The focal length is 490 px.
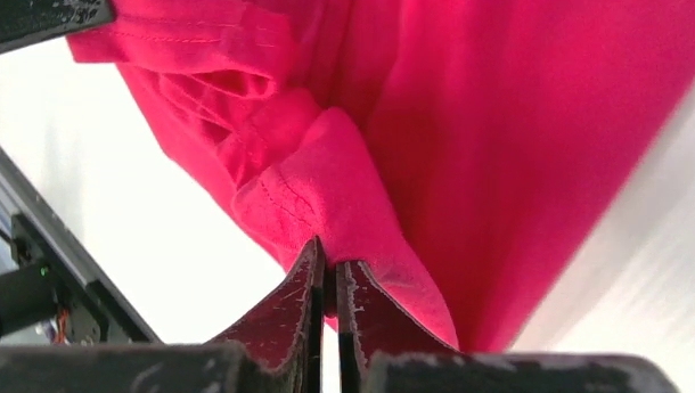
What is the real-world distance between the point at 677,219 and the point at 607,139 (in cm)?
3.4

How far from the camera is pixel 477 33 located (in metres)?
0.177

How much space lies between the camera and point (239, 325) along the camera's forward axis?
0.085 metres

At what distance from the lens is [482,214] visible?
0.633 feet

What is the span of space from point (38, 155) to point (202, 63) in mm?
400

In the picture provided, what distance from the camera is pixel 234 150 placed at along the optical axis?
0.599ft

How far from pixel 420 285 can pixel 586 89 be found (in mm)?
86

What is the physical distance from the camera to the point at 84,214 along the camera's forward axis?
1.477ft

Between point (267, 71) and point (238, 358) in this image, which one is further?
point (267, 71)

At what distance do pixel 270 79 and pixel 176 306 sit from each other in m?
0.265

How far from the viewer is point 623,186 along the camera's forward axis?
0.549 feet

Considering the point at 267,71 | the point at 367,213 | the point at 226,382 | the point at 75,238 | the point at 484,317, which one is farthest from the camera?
the point at 75,238

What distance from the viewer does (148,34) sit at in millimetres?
185

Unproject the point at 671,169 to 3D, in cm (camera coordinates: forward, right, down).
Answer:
(15.8, 10.5, -0.9)

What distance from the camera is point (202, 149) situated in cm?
19.7

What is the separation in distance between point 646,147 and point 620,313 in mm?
62

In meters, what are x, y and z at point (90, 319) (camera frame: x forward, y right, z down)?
(0.473, -0.247, 0.118)

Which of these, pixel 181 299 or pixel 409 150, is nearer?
pixel 409 150

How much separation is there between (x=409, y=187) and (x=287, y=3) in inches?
4.05

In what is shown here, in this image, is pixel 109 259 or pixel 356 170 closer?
pixel 356 170

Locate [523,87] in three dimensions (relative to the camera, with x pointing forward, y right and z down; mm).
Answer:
(174, 63, -39)

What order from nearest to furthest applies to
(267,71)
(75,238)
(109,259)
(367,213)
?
(367,213) < (267,71) < (109,259) < (75,238)

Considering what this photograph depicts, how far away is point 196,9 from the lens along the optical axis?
0.182 metres
